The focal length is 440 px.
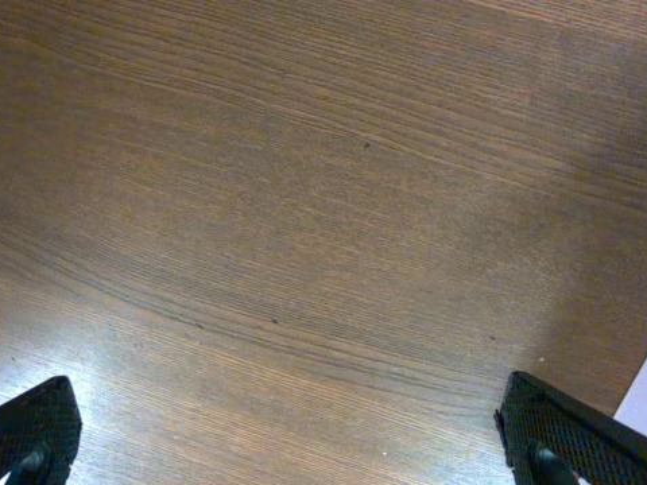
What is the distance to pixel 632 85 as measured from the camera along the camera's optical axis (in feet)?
0.963

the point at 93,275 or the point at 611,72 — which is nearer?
the point at 611,72

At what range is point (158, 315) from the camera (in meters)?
0.326

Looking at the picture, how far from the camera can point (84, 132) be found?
31.5cm

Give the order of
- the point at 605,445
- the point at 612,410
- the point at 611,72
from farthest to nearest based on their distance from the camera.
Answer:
the point at 612,410
the point at 611,72
the point at 605,445

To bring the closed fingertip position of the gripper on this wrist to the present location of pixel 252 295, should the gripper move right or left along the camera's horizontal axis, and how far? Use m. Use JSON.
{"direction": "left", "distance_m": 0.045}

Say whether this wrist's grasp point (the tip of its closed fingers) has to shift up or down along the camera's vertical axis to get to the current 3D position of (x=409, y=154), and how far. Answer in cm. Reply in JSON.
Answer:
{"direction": "up", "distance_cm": 9.4}

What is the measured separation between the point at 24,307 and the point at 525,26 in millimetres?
418

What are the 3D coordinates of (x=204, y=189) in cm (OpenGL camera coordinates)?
(-8.7, 3.9, -31.4)

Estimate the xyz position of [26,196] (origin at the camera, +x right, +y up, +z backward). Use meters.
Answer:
(-0.230, 0.036, -0.322)

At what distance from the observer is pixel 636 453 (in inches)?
2.53

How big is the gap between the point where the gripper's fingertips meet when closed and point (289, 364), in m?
0.237

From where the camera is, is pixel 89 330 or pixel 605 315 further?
pixel 89 330

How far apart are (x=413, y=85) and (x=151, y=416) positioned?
314 mm

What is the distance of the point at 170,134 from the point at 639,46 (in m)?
0.317

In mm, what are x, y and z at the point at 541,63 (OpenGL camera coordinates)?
(142, 117, -295)

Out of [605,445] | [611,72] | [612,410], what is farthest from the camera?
[612,410]

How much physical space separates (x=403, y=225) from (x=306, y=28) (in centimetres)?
15.1

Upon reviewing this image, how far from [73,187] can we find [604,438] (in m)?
0.349

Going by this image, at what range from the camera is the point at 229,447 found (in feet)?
1.094

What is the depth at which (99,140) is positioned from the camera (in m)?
0.315

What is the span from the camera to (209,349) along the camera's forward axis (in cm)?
32.6

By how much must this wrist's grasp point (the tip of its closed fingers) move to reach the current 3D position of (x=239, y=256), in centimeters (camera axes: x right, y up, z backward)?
(-5.5, 2.4, -22.3)

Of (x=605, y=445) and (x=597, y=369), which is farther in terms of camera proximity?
(x=597, y=369)

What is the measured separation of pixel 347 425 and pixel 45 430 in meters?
0.276

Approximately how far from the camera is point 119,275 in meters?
0.324

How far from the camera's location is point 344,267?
31.5cm
